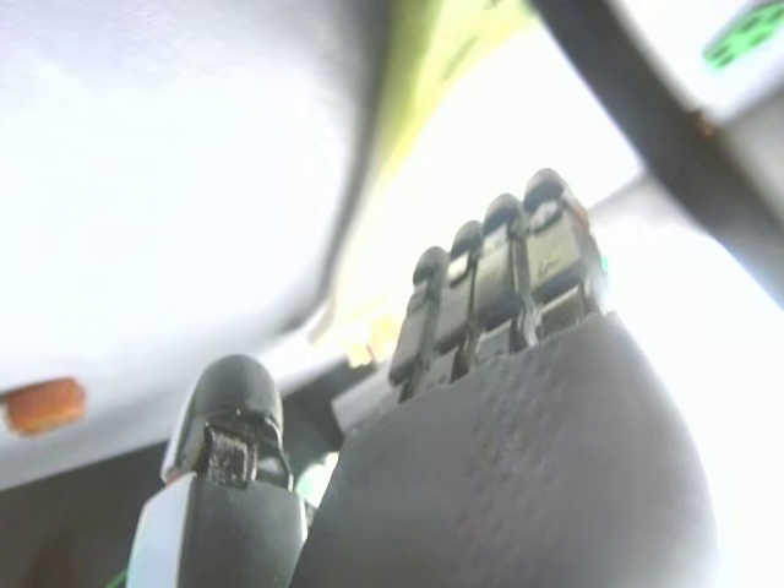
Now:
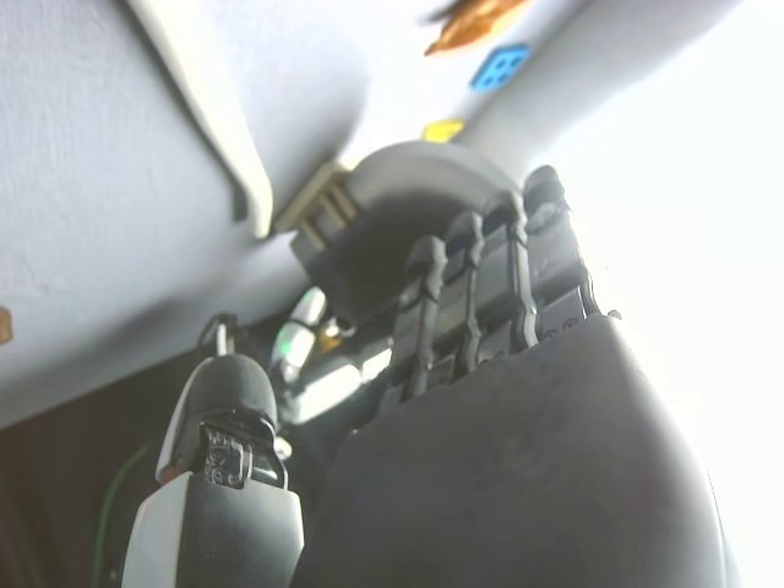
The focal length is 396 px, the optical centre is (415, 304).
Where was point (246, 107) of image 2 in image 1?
[362, 257]
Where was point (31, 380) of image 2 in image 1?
[26, 456]
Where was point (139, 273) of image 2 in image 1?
[196, 366]
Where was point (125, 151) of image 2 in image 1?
[269, 278]
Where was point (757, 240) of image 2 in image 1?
[713, 398]
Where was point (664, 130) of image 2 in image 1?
[642, 304]
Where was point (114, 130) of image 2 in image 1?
[274, 265]
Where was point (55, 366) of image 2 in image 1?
[57, 445]
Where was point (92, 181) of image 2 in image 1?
[230, 296]
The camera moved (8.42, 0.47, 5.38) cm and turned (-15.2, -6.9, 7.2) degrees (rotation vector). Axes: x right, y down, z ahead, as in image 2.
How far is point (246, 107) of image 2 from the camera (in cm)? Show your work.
Match in image 1: (362, 257)
Lens distortion: small
With the camera's turn undone = (362, 257) rotated by (15.2, 6.9, -7.2) degrees = (396, 150)
Parallax in x = 396 - 246 = 150 px
Pixels from centre = 396 - 415 = -19 px
Depth = (focal length * move right - pixels from centre * move ahead) / parallax = (396 * 8.42 - (-19) * 5.38) / 150 = (3334.32 - (-102.22)) / 150 = 3436.54 / 150 = 22.9 cm
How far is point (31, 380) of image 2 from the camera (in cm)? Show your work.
Match in image 1: (26, 456)
Lens distortion: too large to triangulate
Estimated depth ~ 42.2 cm
